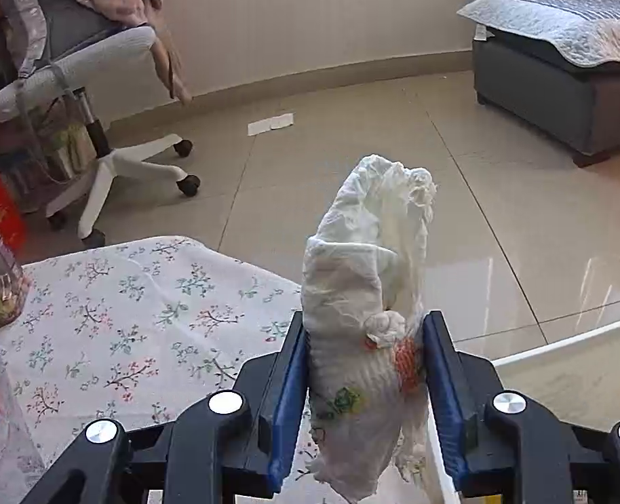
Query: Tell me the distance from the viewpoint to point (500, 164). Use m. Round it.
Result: 0.96 m.
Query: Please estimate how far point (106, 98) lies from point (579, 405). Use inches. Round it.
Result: 82 in.
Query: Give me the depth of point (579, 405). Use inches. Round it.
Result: 13 in.
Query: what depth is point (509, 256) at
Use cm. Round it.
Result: 72 cm.
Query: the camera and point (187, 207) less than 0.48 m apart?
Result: No.
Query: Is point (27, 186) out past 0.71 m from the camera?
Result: Yes.
